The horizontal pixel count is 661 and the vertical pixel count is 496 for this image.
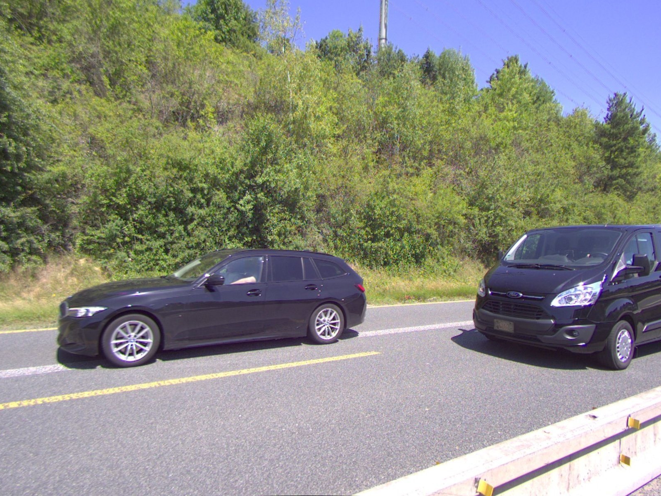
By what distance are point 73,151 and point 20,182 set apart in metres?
1.88

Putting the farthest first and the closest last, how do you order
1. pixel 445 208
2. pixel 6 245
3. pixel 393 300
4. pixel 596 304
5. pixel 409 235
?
1. pixel 445 208
2. pixel 409 235
3. pixel 6 245
4. pixel 393 300
5. pixel 596 304

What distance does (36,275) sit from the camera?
382 inches

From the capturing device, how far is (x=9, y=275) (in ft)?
30.8

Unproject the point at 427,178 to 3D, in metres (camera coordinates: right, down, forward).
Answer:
(4.92, -3.39, 21.03)

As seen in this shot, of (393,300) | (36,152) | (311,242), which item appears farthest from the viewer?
(311,242)

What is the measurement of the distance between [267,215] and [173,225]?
9.69 feet

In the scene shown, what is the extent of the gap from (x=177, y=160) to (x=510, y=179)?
1671 cm

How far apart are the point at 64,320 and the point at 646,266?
969 cm

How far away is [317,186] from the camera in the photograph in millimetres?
14655

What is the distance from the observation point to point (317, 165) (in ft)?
50.3

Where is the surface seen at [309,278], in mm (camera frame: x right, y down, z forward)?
(-343, 469, 6493)

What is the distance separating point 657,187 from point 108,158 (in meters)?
46.5

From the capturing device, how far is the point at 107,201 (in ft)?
37.0

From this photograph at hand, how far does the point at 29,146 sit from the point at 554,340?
12.7m

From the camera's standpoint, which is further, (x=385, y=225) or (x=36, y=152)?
(x=385, y=225)

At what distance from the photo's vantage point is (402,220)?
1646 cm

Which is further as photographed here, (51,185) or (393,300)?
(51,185)

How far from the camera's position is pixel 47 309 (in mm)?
7543

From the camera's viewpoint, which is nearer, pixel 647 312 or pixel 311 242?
pixel 647 312

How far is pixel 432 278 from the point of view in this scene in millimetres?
15266

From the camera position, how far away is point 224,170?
12466mm

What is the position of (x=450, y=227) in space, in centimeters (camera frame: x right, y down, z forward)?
(541, -91, 1863)
